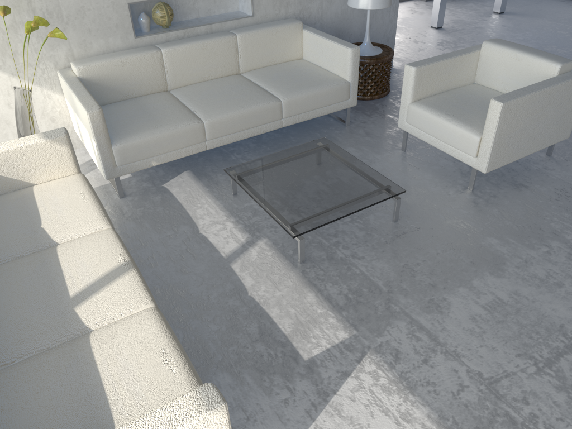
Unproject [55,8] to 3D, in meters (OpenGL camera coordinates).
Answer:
(-1.43, 1.28, -3.08)

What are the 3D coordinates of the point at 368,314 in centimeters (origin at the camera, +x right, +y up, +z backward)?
(37, -45, -224)

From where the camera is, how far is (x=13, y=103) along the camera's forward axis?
3.22 metres

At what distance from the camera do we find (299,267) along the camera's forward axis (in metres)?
2.50

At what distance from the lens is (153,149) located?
9.76 feet

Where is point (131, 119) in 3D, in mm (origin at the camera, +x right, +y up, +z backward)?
(-959, 592, -3077)

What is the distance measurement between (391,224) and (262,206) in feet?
2.42

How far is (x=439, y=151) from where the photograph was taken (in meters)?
3.42

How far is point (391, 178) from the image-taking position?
10.3 ft

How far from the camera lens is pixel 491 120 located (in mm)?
2709

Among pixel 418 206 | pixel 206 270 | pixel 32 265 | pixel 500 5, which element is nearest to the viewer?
pixel 32 265

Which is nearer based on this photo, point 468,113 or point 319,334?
point 319,334

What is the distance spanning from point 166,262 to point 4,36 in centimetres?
178

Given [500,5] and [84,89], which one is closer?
[84,89]

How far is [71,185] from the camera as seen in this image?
2.48 meters

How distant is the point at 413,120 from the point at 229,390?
6.87ft

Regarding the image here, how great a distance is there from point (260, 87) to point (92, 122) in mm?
1219

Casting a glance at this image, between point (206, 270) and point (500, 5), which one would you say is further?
point (500, 5)

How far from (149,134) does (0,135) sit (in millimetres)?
1135

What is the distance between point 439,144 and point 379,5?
53.2 inches

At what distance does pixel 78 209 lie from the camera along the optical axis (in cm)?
230

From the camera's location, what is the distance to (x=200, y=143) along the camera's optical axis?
10.3ft

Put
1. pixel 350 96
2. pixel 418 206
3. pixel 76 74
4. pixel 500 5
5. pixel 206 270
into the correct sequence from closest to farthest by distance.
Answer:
1. pixel 206 270
2. pixel 418 206
3. pixel 76 74
4. pixel 350 96
5. pixel 500 5
